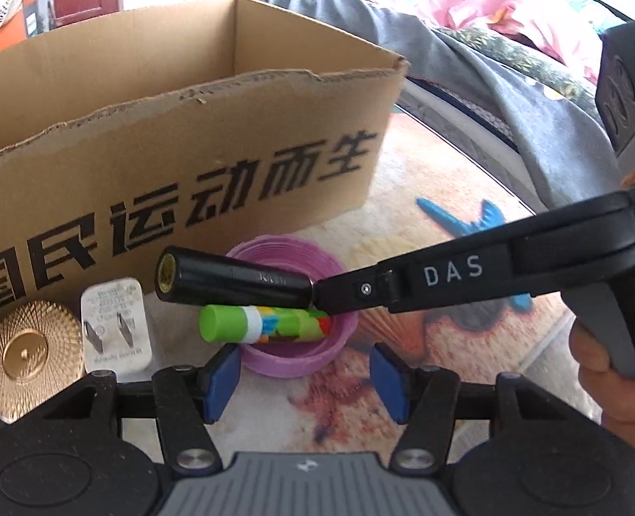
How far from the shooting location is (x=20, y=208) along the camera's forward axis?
0.351 feet

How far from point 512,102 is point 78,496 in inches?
17.31

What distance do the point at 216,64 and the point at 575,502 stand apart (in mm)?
393

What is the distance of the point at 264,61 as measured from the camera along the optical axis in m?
0.29

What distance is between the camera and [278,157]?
0.586 feet

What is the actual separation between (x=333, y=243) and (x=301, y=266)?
0.04m

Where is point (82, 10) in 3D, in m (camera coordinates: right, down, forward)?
(-1.142, -1.238, 1.249)

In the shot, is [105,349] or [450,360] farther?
[450,360]

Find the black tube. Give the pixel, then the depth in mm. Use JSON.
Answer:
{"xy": [232, 281], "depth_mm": 153}

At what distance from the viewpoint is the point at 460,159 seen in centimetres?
34.3

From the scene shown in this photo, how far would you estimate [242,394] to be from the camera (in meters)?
0.17

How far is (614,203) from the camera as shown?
0.07 meters

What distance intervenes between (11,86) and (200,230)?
23.6 cm

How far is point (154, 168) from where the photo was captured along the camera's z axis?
0.454 feet

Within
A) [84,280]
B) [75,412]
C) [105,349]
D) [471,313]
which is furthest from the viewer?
[471,313]

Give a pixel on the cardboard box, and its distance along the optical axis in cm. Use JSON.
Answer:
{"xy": [143, 193], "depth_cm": 14.4}

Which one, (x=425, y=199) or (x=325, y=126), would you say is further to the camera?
(x=425, y=199)

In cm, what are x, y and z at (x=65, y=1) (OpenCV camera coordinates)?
(-120.9, -126.6, 116.4)

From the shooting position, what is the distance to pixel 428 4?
60.7cm
